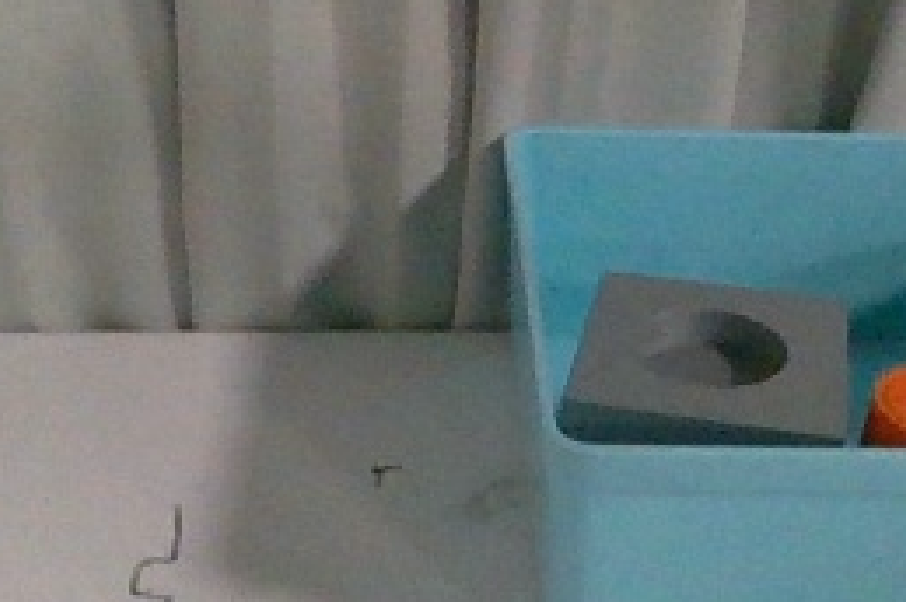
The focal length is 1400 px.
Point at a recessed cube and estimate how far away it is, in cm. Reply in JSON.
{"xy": [680, 362], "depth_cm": 48.5}
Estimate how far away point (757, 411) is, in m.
0.445
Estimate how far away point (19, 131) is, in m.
0.586
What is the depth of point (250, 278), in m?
0.632
